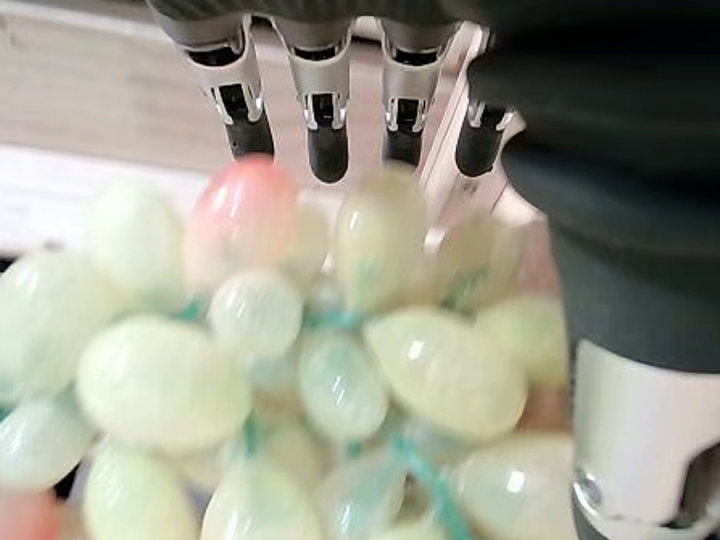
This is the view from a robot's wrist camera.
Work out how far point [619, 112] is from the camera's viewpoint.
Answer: 5.1 centimetres
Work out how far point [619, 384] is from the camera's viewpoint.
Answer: 7.0 centimetres
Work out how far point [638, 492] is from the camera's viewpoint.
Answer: 7.6 centimetres
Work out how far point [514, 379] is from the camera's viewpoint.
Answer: 11.8 centimetres
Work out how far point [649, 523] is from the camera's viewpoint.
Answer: 7.8 centimetres
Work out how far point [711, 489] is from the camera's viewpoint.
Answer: 7.2 centimetres
